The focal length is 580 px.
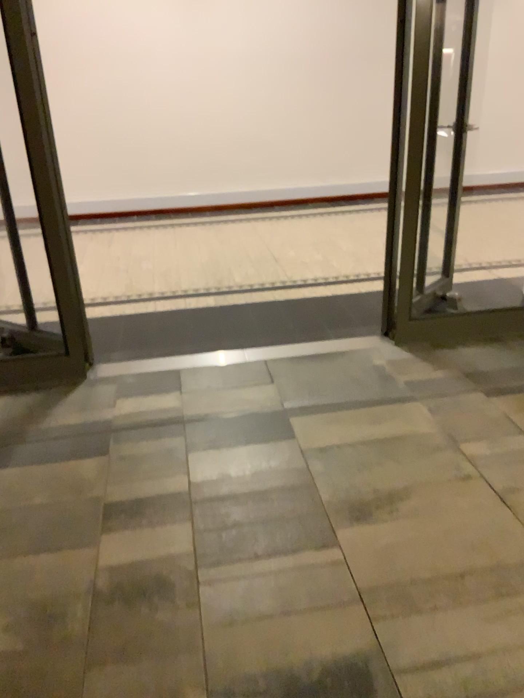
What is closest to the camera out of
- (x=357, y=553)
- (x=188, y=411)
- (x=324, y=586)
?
(x=324, y=586)

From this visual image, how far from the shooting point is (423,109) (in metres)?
2.79

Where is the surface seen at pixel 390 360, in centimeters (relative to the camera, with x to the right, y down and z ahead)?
(67, 10, 303)

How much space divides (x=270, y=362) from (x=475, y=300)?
1.58 meters

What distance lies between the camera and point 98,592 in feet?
5.64

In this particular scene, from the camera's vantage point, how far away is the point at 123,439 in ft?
8.08

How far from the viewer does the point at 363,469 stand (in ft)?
7.27

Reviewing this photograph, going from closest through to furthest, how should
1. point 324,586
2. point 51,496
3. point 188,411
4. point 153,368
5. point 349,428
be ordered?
point 324,586
point 51,496
point 349,428
point 188,411
point 153,368

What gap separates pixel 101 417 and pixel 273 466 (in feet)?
2.84

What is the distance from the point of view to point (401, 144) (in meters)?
2.86

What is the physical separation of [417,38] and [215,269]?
2356 millimetres

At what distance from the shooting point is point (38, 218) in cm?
276

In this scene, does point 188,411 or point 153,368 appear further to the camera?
point 153,368

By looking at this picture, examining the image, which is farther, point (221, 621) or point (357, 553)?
point (357, 553)

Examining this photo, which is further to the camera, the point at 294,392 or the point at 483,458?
the point at 294,392

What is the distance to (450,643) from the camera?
152cm

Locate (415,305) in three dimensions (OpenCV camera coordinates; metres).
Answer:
(0.91, -0.21, 3.44)

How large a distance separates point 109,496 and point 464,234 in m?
3.67

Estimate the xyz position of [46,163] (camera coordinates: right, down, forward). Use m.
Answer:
(-0.98, -0.81, 2.66)

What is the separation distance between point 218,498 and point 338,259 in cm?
299

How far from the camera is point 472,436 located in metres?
2.38

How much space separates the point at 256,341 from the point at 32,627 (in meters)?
1.99

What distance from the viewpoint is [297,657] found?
150 cm
